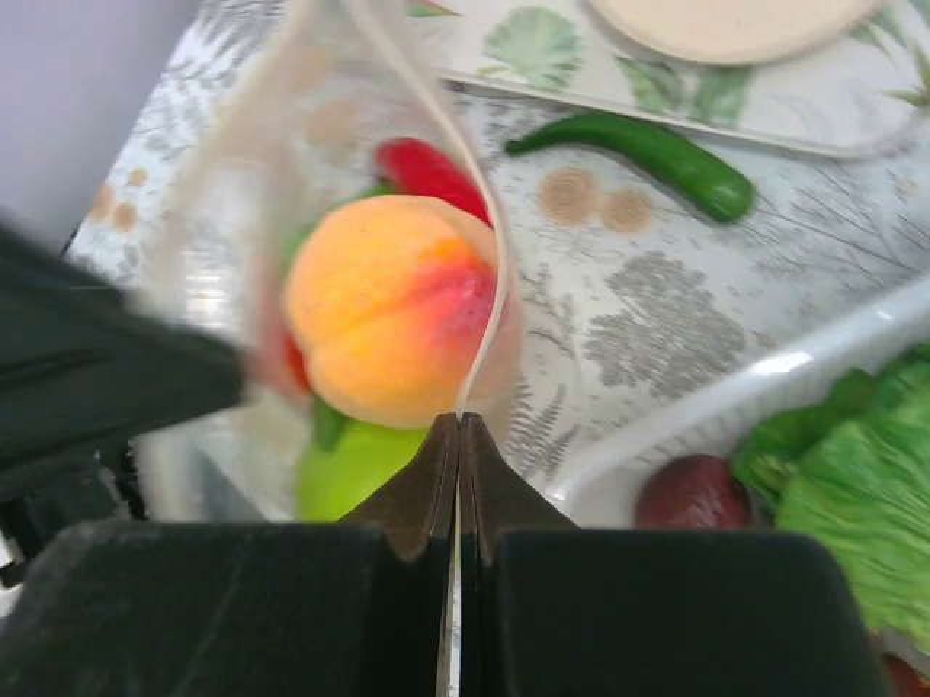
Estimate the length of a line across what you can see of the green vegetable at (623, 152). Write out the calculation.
True span ≈ 13.8 cm
Endpoints: (542, 126), (753, 194)
Span in pixels = sqrt((753 - 542)^2 + (194 - 126)^2) = 222 px
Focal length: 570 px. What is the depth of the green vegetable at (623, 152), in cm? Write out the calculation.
Distance from the camera = focal length * true span / span in pixels = 570 * 13.8 / 222 = 35.4 cm
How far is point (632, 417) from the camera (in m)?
0.36
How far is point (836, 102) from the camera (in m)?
0.33
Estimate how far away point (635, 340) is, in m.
0.36
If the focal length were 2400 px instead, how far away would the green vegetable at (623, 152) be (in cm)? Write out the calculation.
Distance from the camera = focal length * true span / span in pixels = 2400 * 13.8 / 222 = 149.2 cm
